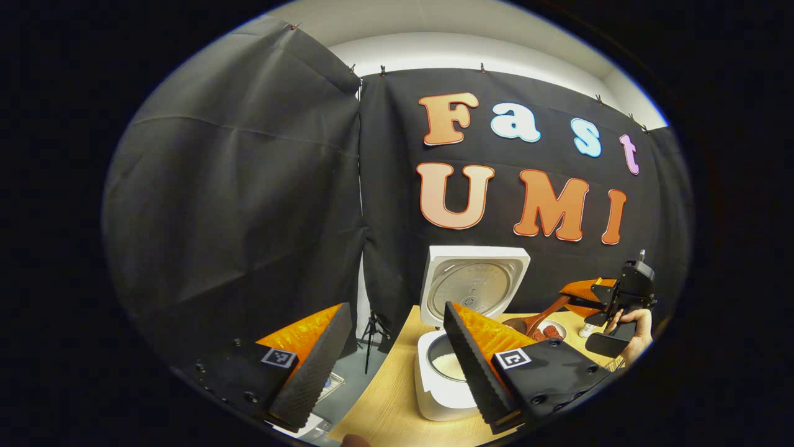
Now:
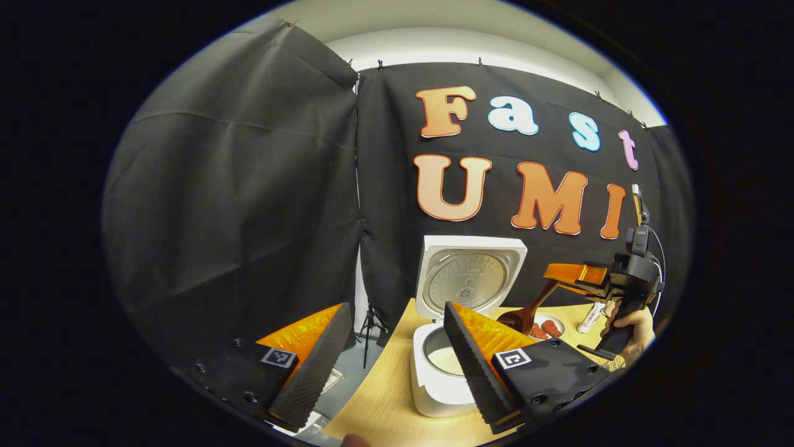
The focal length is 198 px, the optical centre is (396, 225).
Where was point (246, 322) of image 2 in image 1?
[247, 327]
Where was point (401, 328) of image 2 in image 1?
[404, 335]
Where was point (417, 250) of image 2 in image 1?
[421, 259]
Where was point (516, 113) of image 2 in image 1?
[518, 120]
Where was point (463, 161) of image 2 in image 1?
[465, 169]
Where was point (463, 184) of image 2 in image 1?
[466, 192]
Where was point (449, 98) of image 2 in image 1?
[452, 105]
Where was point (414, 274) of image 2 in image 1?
[417, 282]
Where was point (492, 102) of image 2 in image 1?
[495, 109]
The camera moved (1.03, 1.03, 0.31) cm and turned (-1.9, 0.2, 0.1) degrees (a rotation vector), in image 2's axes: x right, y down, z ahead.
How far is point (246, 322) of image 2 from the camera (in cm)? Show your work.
Same point in image 1: (247, 327)
Lens distortion: too large to triangulate
Estimated depth ≈ 35.9 cm
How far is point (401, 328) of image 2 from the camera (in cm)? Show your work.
Same point in image 1: (404, 335)
Lens distortion: too large to triangulate
Estimated depth ≈ 63.4 cm
